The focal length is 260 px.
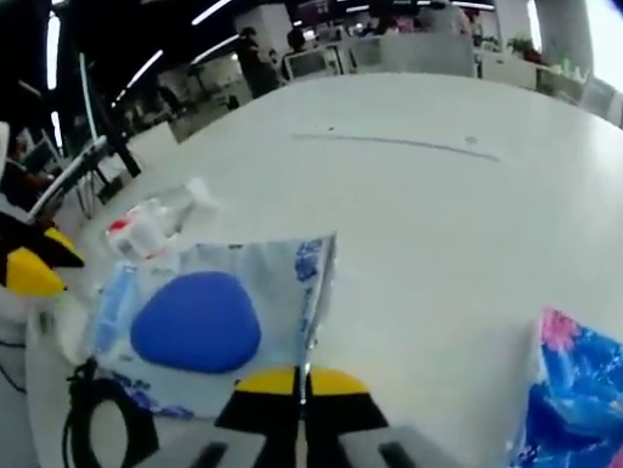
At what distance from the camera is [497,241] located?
0.146 meters

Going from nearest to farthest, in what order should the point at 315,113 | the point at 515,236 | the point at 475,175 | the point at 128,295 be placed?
the point at 515,236, the point at 128,295, the point at 475,175, the point at 315,113

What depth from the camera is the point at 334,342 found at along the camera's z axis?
5.06 inches

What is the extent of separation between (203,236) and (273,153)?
6.61 inches

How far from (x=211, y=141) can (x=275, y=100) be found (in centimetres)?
28.9

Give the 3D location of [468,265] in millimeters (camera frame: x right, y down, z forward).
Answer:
(101, 18, 140)

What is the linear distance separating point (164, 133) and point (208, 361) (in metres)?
2.123

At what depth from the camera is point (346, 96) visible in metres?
0.520

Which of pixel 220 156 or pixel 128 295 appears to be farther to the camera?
pixel 220 156

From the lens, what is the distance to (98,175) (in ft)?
3.826

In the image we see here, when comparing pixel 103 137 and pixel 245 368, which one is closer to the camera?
pixel 245 368

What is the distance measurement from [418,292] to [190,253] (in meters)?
0.176

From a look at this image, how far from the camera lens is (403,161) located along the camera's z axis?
0.816 feet

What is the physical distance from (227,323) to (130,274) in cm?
13.4

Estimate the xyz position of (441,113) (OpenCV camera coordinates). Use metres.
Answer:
(0.210, -0.198, 0.340)

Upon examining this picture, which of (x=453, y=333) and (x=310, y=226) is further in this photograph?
(x=310, y=226)

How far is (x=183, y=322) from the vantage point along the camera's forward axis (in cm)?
14.9

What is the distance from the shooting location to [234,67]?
4.348 metres

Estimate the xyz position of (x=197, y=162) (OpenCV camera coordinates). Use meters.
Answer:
(-0.213, -0.140, 0.435)

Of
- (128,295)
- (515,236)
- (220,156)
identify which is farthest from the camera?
(220,156)

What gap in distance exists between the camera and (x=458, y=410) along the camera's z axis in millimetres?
83

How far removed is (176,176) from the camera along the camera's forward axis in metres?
0.413

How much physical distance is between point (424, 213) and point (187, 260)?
195mm
